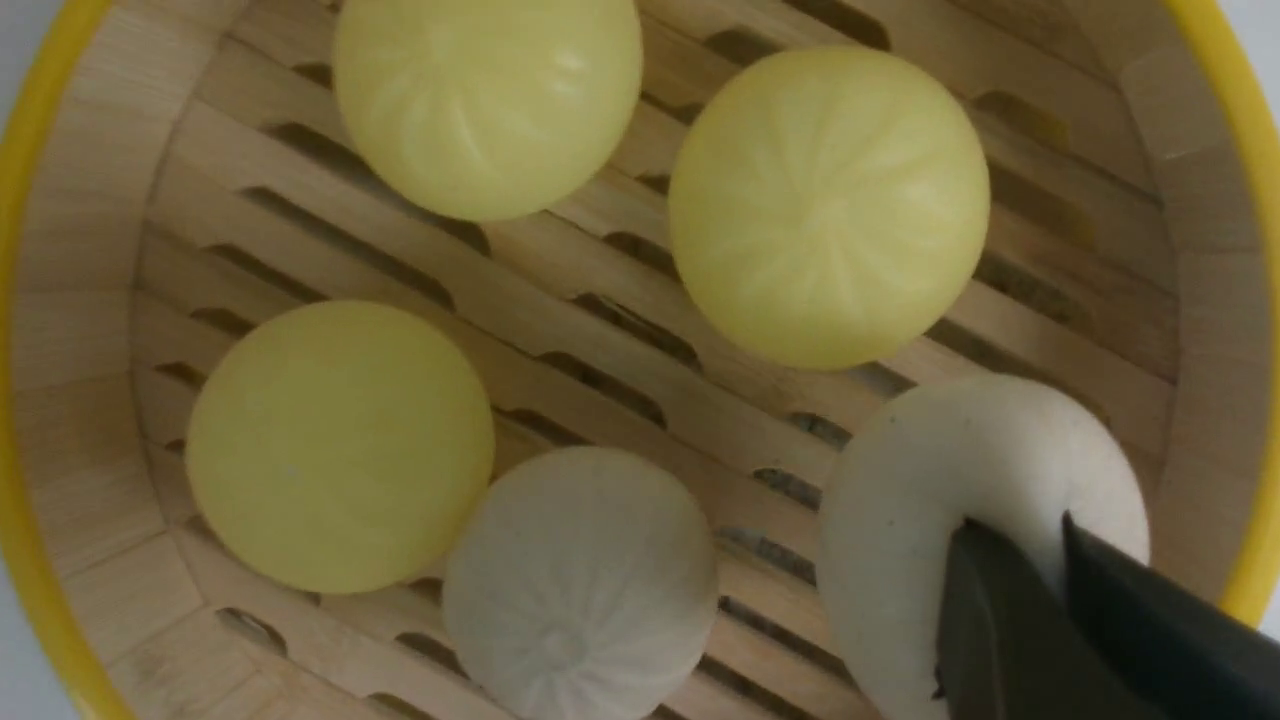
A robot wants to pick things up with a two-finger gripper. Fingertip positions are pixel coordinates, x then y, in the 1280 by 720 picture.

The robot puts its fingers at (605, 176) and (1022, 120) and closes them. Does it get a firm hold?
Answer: Yes

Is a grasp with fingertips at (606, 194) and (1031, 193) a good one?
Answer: Yes

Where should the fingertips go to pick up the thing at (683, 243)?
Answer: [[696, 43], [929, 381]]

